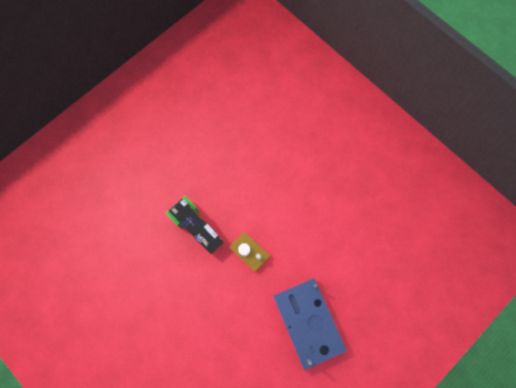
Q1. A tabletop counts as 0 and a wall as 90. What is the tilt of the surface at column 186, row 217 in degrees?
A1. 27

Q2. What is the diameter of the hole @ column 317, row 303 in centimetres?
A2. 1.8

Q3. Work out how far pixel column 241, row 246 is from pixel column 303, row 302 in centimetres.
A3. 20.1

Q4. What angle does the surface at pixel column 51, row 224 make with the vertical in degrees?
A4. 90

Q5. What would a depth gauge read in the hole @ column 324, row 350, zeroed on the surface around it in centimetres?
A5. 2.4

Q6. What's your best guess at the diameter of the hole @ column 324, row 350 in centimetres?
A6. 2.3

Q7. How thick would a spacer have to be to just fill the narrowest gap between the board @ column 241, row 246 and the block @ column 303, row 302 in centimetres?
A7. 7.3

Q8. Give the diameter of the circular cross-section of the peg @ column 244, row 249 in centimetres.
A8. 2.7

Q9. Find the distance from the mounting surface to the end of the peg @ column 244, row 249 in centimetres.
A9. 1.9

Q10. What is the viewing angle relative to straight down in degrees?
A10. 18

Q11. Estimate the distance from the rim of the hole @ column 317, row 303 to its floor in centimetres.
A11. 2.7

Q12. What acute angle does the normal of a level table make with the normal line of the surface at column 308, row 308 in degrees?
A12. 0

